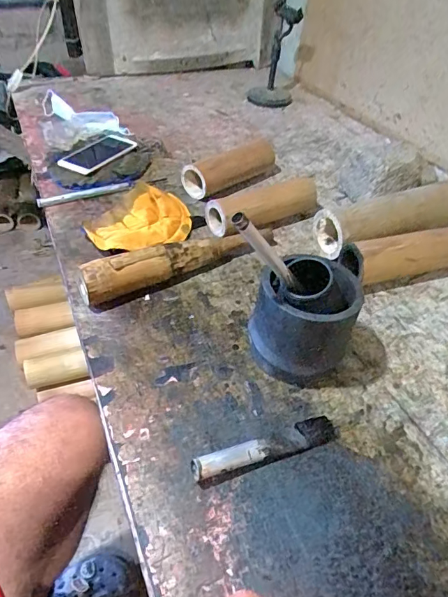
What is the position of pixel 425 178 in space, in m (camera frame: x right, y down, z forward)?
(0.325, -0.194, 0.706)

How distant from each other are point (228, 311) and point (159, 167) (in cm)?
39.0

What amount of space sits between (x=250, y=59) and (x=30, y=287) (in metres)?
0.866

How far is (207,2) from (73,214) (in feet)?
2.481

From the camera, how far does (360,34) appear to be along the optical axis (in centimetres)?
96.6

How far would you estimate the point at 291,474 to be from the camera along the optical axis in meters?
0.398

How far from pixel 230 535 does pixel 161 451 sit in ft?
0.309

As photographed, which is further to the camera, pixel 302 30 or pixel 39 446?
pixel 302 30

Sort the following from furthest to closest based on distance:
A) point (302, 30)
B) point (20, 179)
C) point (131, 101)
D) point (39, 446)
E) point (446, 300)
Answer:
point (20, 179) > point (302, 30) > point (131, 101) > point (446, 300) > point (39, 446)

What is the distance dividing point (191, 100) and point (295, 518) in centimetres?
95.0

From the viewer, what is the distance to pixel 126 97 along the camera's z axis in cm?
101.1

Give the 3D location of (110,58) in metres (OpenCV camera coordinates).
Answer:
(-0.290, -0.611, 1.115)

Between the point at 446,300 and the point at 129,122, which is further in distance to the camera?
the point at 129,122

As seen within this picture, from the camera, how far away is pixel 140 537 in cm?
35.4

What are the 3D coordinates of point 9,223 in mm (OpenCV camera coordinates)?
(-703, -246, 1433)

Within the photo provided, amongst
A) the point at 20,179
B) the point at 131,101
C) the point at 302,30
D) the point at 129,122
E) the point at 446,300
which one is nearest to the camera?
the point at 446,300

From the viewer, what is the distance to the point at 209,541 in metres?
0.353

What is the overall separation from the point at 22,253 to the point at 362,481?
4.280ft

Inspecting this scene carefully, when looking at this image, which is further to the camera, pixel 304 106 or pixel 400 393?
pixel 304 106

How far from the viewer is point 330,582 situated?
13.37 inches

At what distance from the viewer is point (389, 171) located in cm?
66.6

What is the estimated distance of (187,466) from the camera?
0.396m

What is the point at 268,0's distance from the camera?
1.221 m
